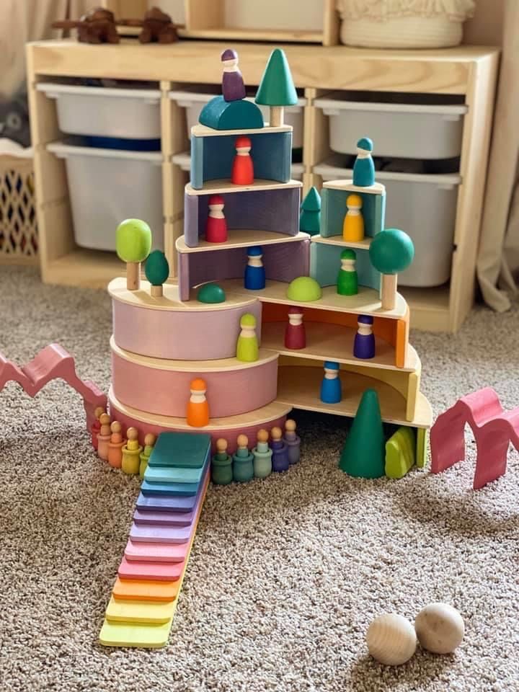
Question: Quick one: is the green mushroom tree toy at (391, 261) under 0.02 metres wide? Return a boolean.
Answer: False

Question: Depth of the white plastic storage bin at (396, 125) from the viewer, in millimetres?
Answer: 2177 millimetres

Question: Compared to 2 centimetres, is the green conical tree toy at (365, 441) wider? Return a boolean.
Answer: True

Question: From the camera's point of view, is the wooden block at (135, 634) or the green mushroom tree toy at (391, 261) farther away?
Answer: The green mushroom tree toy

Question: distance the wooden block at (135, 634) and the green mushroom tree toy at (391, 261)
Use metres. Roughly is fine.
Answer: 0.56 metres

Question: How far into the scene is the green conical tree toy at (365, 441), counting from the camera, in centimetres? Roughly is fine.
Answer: 173 centimetres

